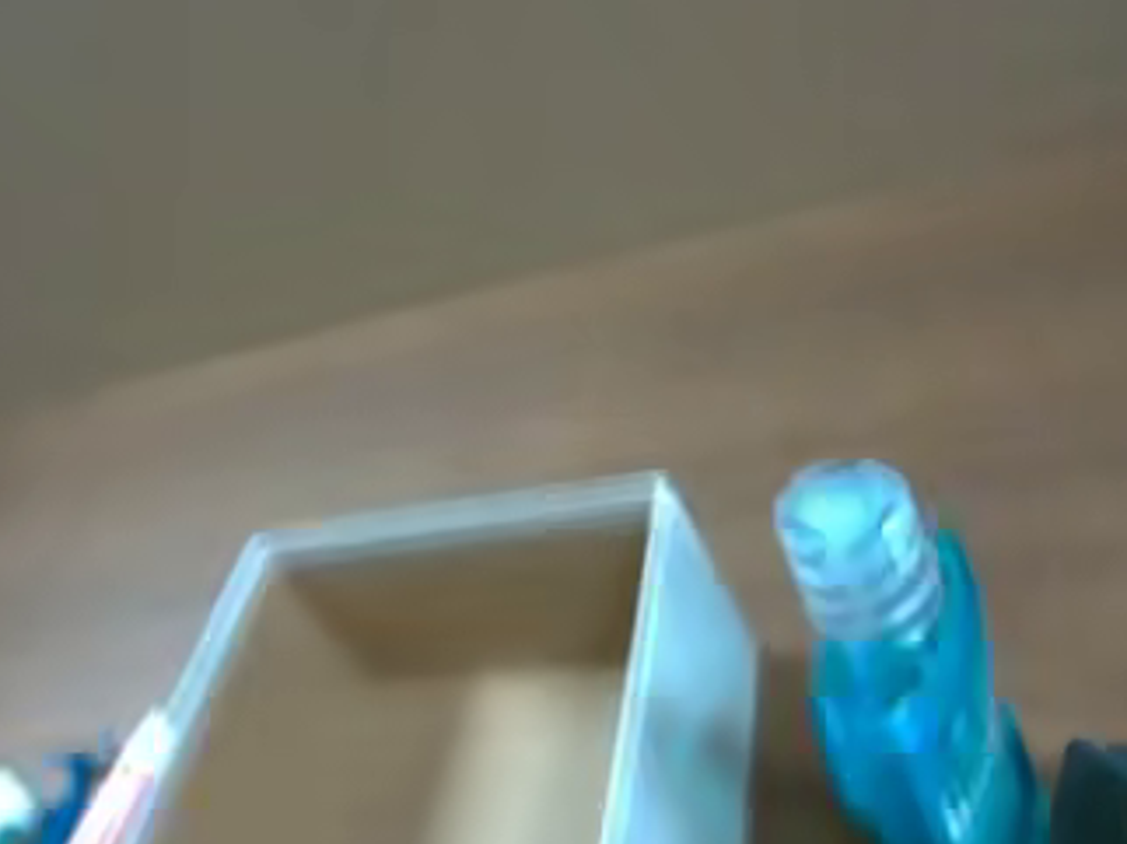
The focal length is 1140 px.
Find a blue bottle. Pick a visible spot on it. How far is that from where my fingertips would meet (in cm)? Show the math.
Where the fingertips would meet: pixel (533, 787), depth ≈ 9.5 cm
Blue bottle: pixel (922, 744), depth ≈ 27.3 cm
Ahead = object depth - fingertip depth = 27.3 - 9.5 = 17.8 cm
Right of the fingertips ≈ 9.3 cm
Down from the fingertips ≈ 5.5 cm
Total distance = sqrt(ahead^2 + right^2 + down^2) = sqrt(17.8^2 + 9.3^2 + 5.5^2) = 20.8 cm
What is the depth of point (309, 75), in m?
0.663
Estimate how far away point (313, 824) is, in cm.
45.6
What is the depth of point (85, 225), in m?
0.778
